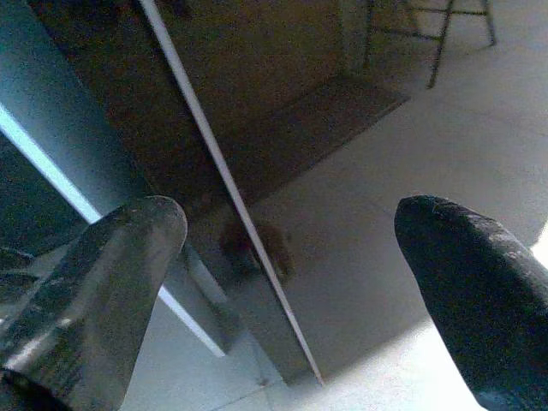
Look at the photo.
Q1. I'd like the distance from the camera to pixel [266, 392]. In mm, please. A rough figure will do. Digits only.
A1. 761

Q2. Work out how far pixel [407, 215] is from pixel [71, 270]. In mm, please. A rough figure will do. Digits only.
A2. 83

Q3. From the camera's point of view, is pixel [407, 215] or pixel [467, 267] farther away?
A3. pixel [407, 215]

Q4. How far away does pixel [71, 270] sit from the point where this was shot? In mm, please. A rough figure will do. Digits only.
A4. 63

